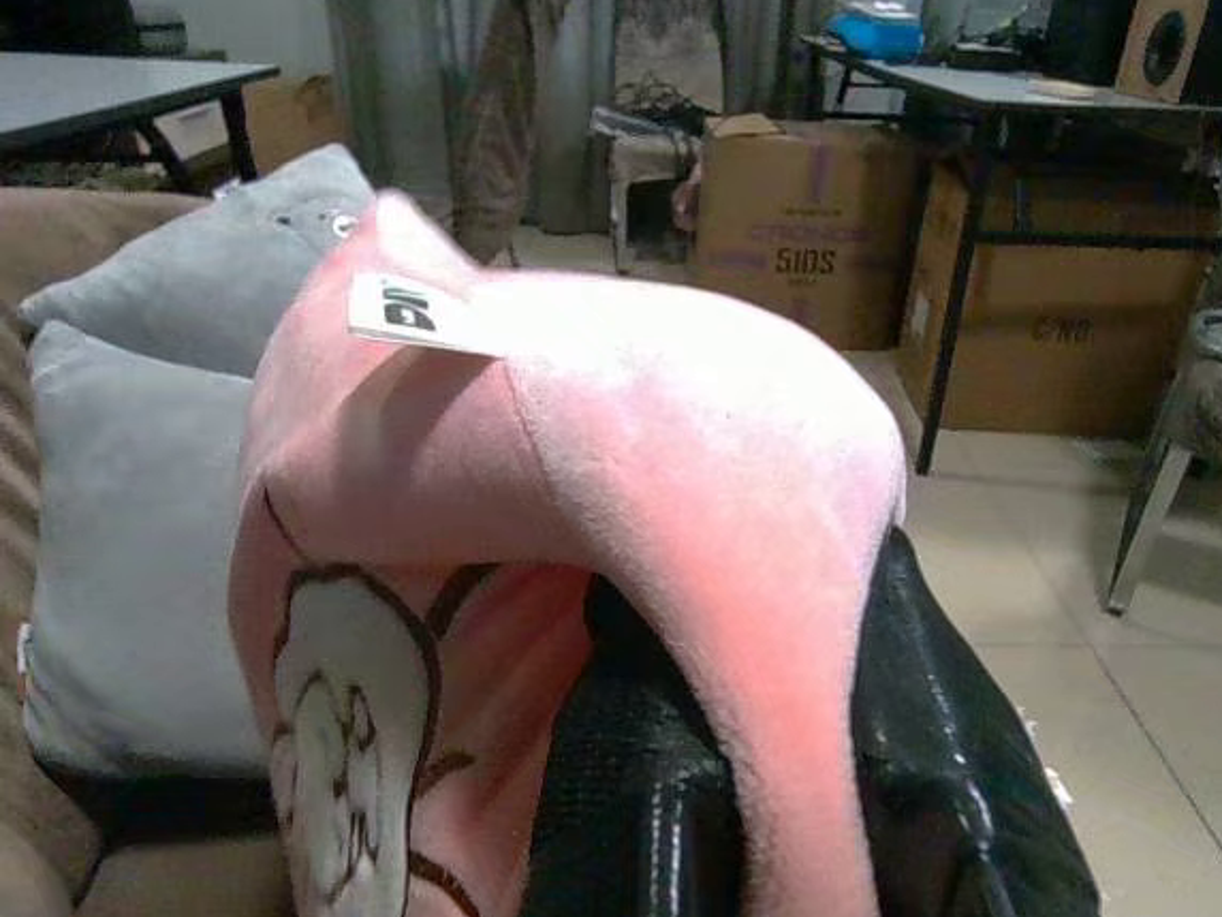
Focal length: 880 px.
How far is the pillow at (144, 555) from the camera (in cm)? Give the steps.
True size ≈ 24.2 cm
Endpoints: (144, 358), (144, 774)
Apparent size = 774 − 358 = 416 px
Depth = focal length × true size / apparent size = 880 × 24.2 / 416 = 51.2 cm
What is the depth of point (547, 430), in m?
0.071
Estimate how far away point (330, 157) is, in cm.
72.6
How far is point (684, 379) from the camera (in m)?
0.075
